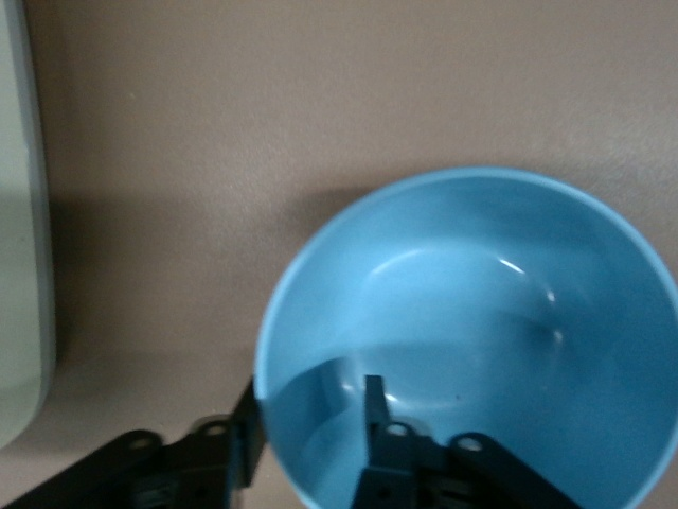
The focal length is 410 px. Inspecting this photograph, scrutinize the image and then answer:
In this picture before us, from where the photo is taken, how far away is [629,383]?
142 millimetres

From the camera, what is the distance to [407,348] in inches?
6.73

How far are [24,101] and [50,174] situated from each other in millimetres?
33

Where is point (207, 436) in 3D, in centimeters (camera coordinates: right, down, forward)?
(-3.8, 5.0, 11.6)

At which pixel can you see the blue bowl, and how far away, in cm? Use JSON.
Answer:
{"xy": [477, 318], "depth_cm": 17.0}

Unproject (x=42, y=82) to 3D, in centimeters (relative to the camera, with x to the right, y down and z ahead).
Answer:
(-12.3, -7.3, 16.8)

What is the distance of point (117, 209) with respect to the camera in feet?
0.57

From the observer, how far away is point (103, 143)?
17.0 cm

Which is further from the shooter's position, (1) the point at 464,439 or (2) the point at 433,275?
(2) the point at 433,275

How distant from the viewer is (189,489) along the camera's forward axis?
8.7 cm

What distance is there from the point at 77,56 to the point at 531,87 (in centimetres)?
18.3

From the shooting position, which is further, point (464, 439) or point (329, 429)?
point (329, 429)

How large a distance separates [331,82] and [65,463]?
216 mm

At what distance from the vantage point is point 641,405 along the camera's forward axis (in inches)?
5.43

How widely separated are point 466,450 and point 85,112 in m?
0.19

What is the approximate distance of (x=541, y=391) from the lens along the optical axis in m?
0.17

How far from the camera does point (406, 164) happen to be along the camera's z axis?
16.7 centimetres
